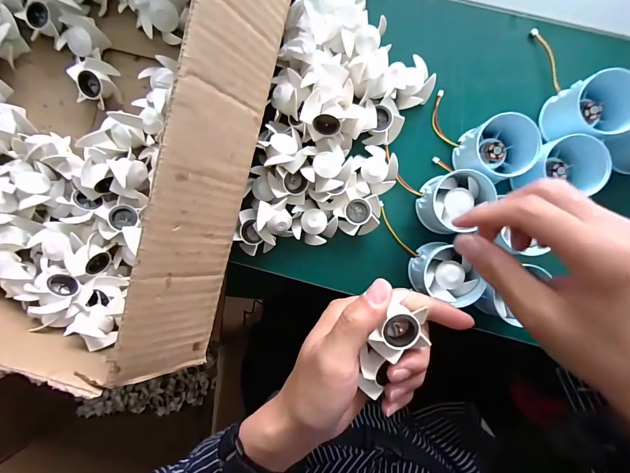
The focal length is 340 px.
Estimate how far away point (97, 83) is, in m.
0.306
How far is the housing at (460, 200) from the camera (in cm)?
30.1
